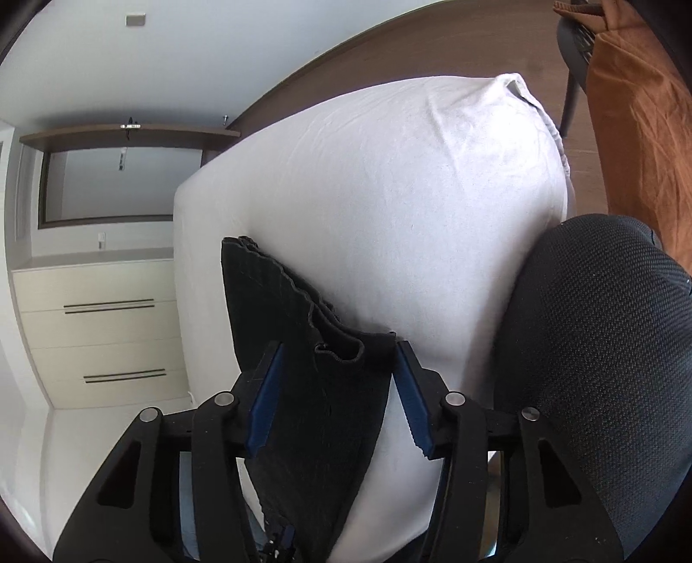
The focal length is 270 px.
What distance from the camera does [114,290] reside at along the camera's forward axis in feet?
6.407

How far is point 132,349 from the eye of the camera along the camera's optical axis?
2.212 metres

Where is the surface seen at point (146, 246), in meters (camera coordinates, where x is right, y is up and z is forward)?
(-2.134, 0.400, 2.425)

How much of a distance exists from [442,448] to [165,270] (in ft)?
9.293

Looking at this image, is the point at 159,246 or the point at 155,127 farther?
the point at 159,246

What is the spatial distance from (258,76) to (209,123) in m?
0.959

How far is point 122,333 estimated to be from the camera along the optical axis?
209.3cm

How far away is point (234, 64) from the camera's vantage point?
3.592 feet

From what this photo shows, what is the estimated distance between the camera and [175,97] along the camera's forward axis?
1.341 meters

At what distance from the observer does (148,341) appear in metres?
2.317

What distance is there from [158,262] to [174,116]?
55.11 inches

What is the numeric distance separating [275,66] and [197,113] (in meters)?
0.946

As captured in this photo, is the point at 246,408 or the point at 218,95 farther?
the point at 218,95

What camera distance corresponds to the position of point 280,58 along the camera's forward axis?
1115mm

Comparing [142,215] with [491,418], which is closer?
[491,418]

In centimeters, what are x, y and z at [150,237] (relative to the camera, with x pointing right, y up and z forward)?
(-210.3, 50.4, 244.4)

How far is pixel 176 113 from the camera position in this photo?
5.260ft

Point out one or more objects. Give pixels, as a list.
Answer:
- orange cloth [636, 130]
- jeans [302, 346]
- black mesh chair [606, 346]
